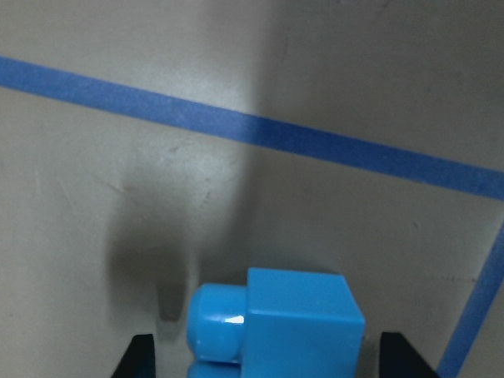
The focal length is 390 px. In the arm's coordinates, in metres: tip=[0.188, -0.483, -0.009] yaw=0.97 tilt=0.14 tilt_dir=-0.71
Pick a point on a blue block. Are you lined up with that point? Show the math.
Blue block: pixel (284, 332)
Where the gripper would land: (269, 339)
Error right in the picture ≈ 0.003 m
Error up in the picture ≈ 0.024 m
Picture right, in the arm's axes = (cos(yaw), sin(yaw)) = (cos(0.97), sin(0.97)) = (0.565, 0.825)
Picture up, in the arm's axes = (-sin(yaw), cos(yaw)) = (-0.825, 0.565)
Move = error right × picture right + error up × picture up = 0.003 × (0.565, 0.825) + 0.024 × (-0.825, 0.565) = (-0.018, 0.016) m
New position = tip + move = (0.188, -0.483) + (-0.018, 0.016) = (0.170, -0.467) m
Length of the move = √((-0.018)² + 0.016²) = 0.024 m
Lined up (within 0.02 m)? 0.024 ≥ 0.02, so no
